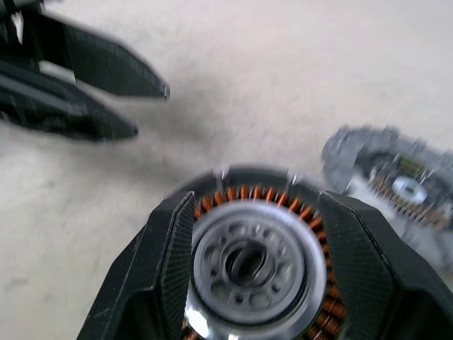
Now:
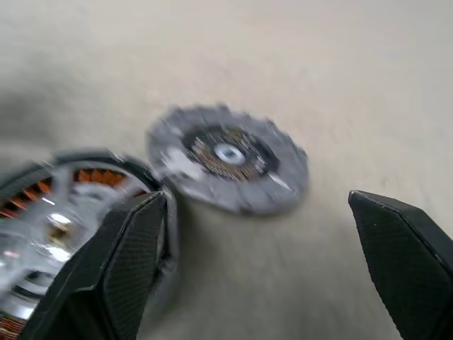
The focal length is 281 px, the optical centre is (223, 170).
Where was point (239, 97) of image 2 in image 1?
[401, 118]
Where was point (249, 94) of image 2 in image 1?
[412, 116]
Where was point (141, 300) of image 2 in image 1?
on the gripper
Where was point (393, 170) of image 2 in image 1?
out of view
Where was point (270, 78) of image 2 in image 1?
[436, 98]
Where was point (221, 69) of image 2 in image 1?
[373, 85]
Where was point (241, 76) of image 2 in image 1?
[398, 93]
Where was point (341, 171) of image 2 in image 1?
out of view
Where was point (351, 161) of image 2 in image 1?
out of view
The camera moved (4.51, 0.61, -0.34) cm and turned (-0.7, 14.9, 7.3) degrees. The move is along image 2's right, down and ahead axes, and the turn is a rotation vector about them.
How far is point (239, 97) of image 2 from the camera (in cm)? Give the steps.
In image 1: (401, 118)
Lens distortion: small
Corrected for the turn = (401, 118) rotated by (0.7, -14.9, -7.3) degrees = (305, 105)
Parallax in x = 305 - 239 = 66 px
Pixels from centre = 305 - 223 = 82 px
Depth = (focal length * move right - pixels from centre * move ahead) / parallax = (281 * 4.51 - 82 * (-0.34)) / 66 = (1267.31 - (-27.88)) / 66 = 1295.19 / 66 = 19.6 cm
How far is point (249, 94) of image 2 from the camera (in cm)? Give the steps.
In image 1: (412, 116)
Lens distortion: small
Corrected for the turn = (412, 116) rotated by (0.7, -14.9, -7.3) degrees = (313, 103)
Parallax in x = 313 - 249 = 64 px
Pixels from centre = 313 - 223 = 90 px
Depth = (focal length * move right - pixels from centre * move ahead) / parallax = (281 * 4.51 - 90 * (-0.34)) / 64 = (1267.31 - (-30.6)) / 64 = 1297.91 / 64 = 20.3 cm
